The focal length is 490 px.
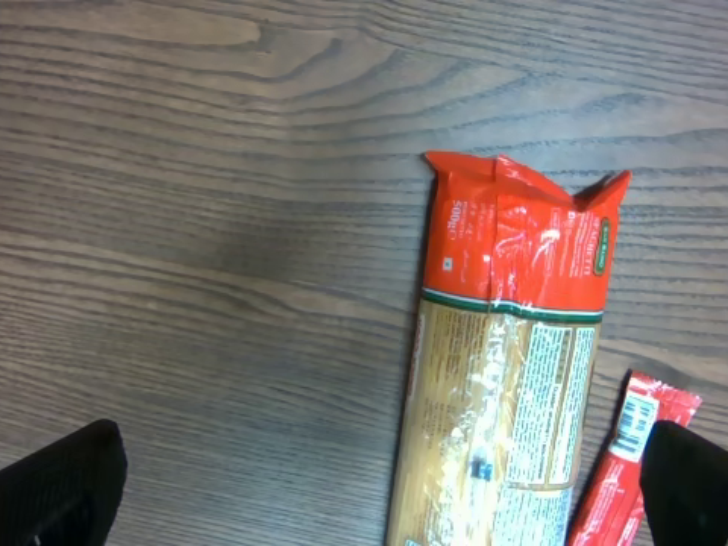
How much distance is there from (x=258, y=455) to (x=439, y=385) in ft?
0.355

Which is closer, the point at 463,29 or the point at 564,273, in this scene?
the point at 564,273

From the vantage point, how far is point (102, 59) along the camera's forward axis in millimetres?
242

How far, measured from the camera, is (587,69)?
0.230 m

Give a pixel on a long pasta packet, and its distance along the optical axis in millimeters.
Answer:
(511, 378), 212 millimeters

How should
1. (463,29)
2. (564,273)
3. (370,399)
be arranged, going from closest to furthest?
(564,273)
(463,29)
(370,399)

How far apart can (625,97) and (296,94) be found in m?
0.158

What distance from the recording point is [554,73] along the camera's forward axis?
0.758 ft

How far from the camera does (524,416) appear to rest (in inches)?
8.47

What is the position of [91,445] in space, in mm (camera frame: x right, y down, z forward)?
(-48, 31, 88)

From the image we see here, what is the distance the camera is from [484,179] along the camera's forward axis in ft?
0.716

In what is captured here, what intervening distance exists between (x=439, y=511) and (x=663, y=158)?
0.200 meters

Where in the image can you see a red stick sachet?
(634,470)

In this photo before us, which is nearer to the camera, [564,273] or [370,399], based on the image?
[564,273]

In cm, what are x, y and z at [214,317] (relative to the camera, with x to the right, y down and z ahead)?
(-7.6, 2.3, 25.4)

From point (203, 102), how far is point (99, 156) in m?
0.060

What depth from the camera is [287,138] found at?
0.792ft

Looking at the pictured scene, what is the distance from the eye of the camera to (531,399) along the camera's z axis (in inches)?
8.41

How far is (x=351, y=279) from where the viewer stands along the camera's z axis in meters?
0.248
